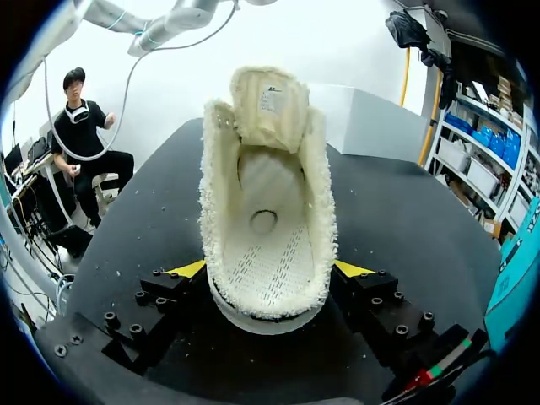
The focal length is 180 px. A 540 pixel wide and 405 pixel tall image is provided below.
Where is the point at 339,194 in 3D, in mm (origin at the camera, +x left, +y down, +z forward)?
(-86, -7, 213)

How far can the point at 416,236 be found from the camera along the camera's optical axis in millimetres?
156

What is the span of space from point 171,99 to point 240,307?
1.605m

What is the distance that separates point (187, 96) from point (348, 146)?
137.8 centimetres

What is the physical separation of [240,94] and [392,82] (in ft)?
6.306

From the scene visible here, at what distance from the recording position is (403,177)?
28.6cm

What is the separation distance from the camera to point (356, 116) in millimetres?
293

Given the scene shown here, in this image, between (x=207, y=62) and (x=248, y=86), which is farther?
(x=207, y=62)

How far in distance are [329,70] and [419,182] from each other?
137.7 centimetres

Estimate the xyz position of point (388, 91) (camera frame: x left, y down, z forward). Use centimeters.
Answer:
(-114.9, -106.5, 121.7)

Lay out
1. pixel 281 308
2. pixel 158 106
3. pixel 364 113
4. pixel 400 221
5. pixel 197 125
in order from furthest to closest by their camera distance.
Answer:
pixel 158 106, pixel 197 125, pixel 364 113, pixel 400 221, pixel 281 308

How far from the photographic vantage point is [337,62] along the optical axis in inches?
43.32

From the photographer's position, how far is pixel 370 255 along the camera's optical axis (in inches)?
5.38

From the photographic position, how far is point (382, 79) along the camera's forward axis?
1153 millimetres

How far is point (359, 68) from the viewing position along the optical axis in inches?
43.84

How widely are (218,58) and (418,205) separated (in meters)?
1.499

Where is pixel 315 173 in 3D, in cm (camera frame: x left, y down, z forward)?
(-2.7, -1.6, 10.6)

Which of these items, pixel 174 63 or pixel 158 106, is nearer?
pixel 174 63

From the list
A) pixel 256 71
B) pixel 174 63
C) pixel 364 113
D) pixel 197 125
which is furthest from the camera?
pixel 174 63

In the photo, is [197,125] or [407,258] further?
[197,125]

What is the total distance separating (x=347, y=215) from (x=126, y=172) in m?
1.340

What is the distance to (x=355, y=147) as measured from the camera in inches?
13.19

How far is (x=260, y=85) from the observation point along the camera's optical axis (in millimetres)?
125
